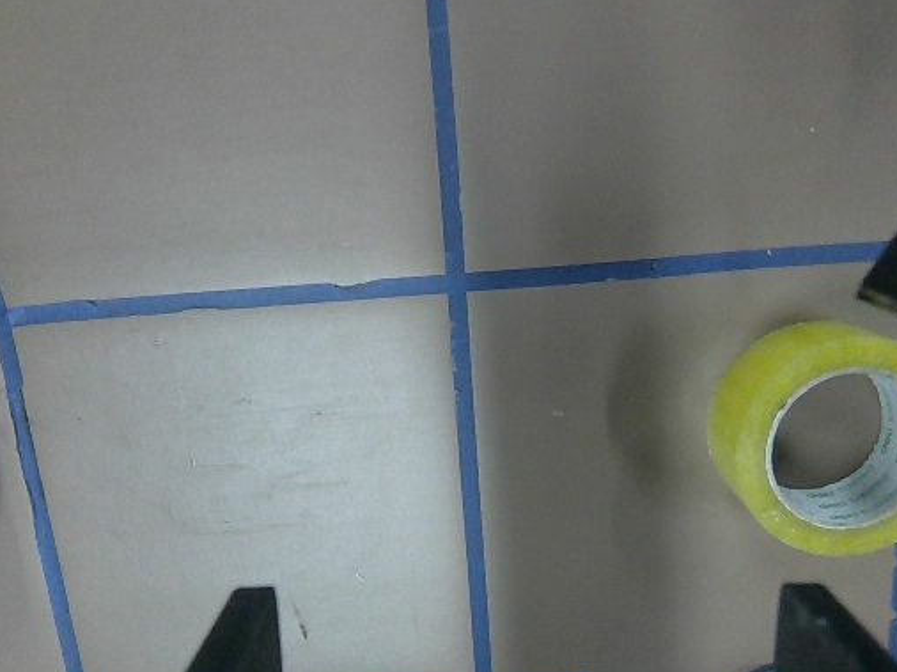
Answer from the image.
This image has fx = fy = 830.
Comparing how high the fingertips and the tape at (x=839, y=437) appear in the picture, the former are lower.
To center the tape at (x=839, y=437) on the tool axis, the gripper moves 18 cm to the right and 4 cm down.
